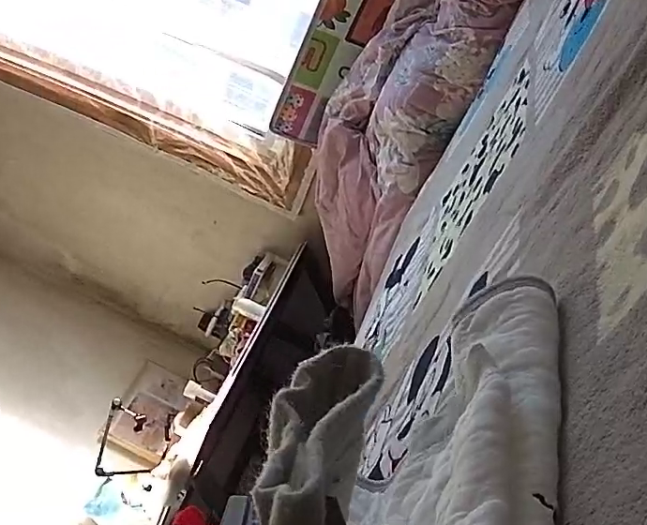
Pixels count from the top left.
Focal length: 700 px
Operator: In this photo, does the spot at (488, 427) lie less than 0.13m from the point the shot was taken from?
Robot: no
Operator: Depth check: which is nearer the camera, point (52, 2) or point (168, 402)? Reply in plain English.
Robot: Pretty sure it's point (52, 2).
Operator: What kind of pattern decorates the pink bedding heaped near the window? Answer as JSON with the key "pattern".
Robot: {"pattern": "floral"}
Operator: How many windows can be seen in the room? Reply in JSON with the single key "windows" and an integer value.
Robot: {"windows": 1}
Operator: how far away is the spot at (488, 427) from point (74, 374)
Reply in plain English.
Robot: My estimate is 2.21m.
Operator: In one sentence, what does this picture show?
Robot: A tilted view of a bedroom shows a bed with a grey patterned cover, a quilted white cloth and a bunched pink floral quilt, with a bright window and a cluttered dark table beyond.
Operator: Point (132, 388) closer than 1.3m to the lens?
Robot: no
